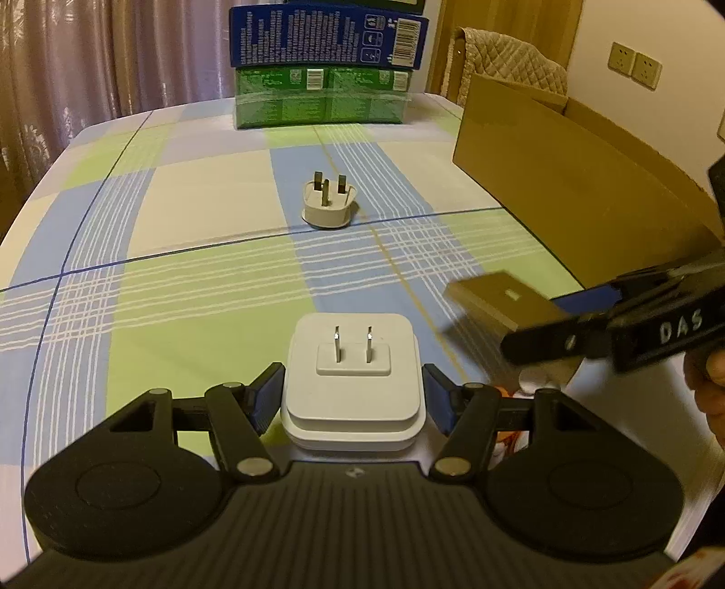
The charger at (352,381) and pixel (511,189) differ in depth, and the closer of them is the charger at (352,381).
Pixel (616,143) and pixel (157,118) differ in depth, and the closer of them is pixel (616,143).
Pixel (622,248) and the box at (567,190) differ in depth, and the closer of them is pixel (622,248).
